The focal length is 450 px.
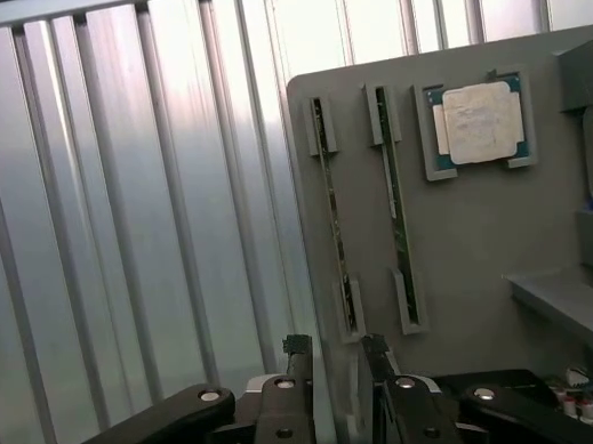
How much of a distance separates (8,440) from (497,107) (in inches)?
15.22

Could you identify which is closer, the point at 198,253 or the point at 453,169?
the point at 453,169

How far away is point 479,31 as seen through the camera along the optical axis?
26.6 centimetres

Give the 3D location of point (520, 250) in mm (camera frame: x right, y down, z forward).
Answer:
(137, 17, 269)

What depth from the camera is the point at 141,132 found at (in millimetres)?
289

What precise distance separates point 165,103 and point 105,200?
0.074 m

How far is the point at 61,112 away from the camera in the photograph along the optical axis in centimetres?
29.1

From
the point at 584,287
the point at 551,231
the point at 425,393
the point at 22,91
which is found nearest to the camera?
the point at 425,393

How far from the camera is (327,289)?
277 millimetres

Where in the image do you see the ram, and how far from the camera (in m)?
(336, 217), 0.270 m

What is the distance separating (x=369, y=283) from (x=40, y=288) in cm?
21.7

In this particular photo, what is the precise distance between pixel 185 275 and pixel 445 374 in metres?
0.176

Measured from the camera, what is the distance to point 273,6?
27.8 centimetres

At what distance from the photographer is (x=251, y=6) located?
27.5 cm

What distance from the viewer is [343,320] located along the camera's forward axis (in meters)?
0.265

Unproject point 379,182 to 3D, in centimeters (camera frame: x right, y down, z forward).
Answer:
(5.0, -2.4, 26.9)

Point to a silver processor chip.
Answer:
(481, 123)

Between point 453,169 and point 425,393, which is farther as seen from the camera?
point 453,169

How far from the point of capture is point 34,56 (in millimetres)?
288
